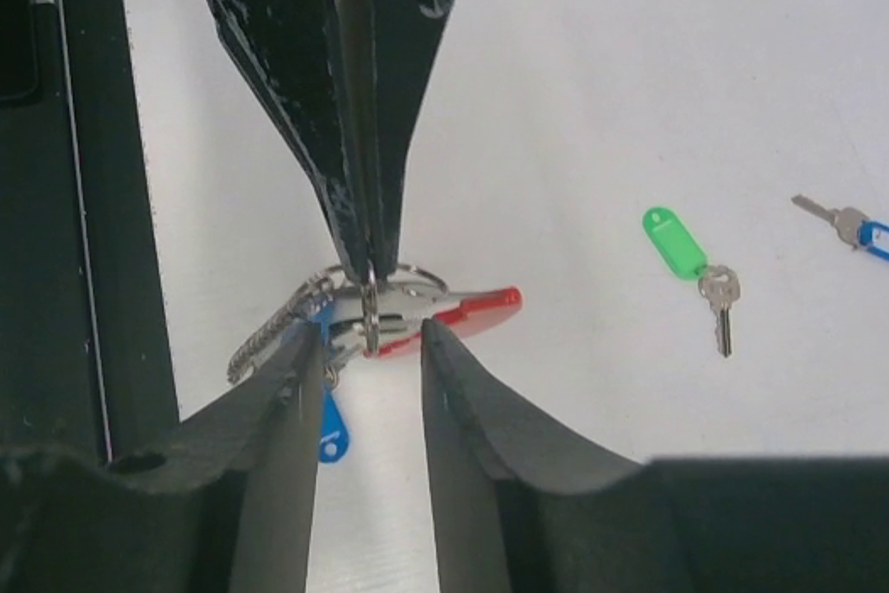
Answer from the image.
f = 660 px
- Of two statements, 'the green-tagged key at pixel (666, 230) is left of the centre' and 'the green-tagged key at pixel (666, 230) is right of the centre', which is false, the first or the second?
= the first
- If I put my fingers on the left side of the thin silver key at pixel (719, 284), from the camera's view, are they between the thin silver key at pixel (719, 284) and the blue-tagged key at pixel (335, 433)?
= yes
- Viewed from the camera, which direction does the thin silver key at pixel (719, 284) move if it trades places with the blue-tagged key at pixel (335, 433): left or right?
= left
